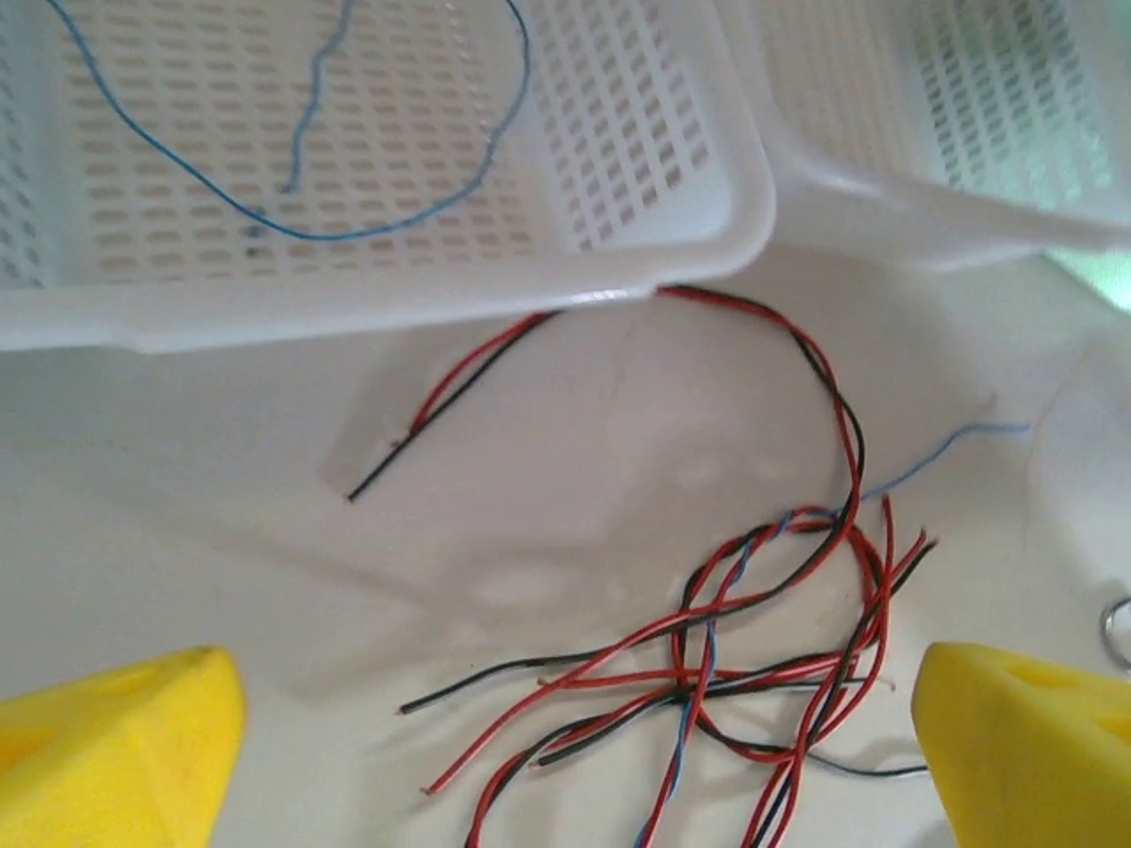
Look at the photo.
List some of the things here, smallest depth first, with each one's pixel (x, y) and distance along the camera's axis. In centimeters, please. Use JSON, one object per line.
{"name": "white plastic basket", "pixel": [631, 163], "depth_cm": 28.2}
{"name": "blue wire", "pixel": [343, 25], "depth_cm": 31.0}
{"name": "red and black wire", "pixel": [840, 681], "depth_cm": 31.1}
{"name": "white plastic basket", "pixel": [928, 133], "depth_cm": 44.7}

